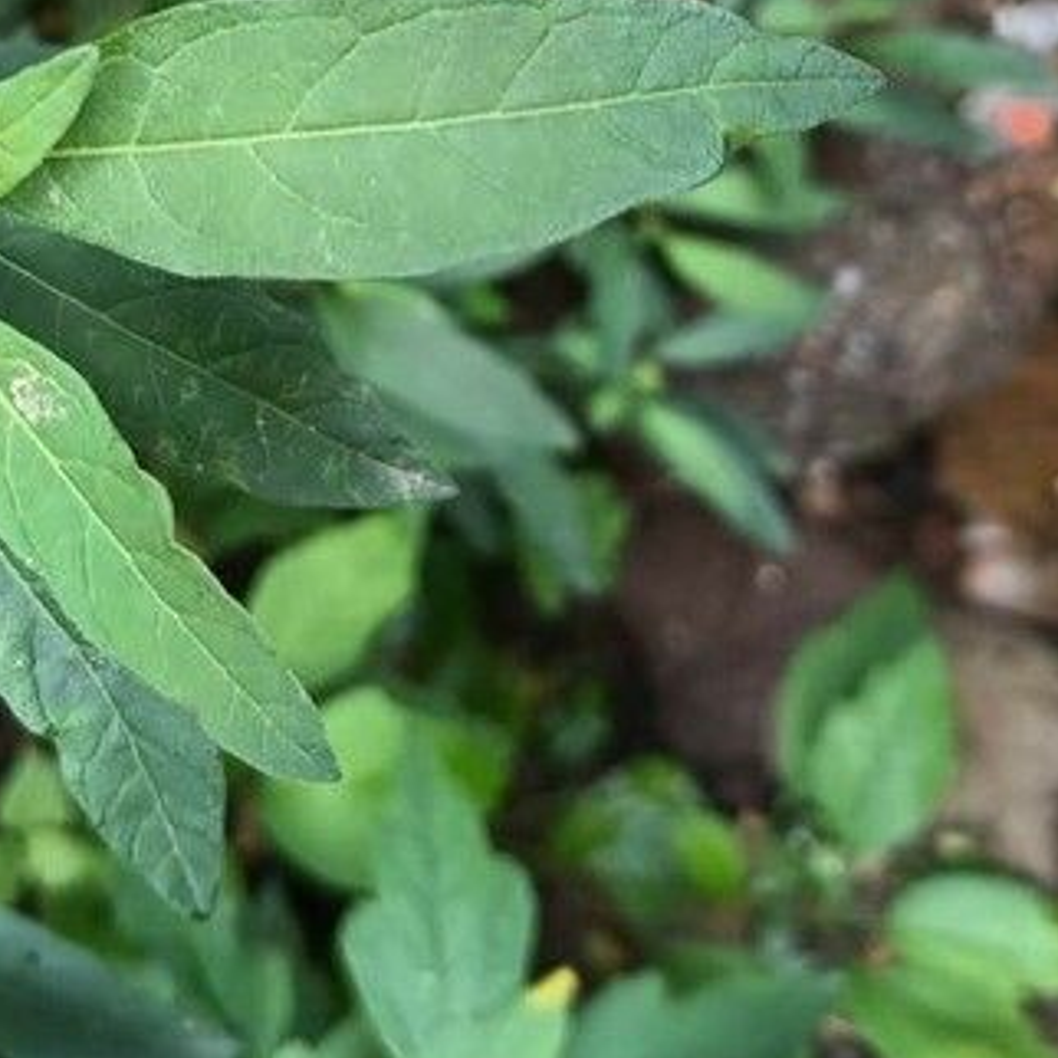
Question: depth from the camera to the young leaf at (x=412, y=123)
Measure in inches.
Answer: 12.9 in

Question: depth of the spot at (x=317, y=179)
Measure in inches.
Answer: 12.9 in

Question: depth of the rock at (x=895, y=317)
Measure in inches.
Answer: 21.8 in

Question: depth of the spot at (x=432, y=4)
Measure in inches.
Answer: 12.9 in

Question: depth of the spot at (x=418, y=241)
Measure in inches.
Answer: 12.9 in

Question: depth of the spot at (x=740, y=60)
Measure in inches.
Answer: 12.9 in

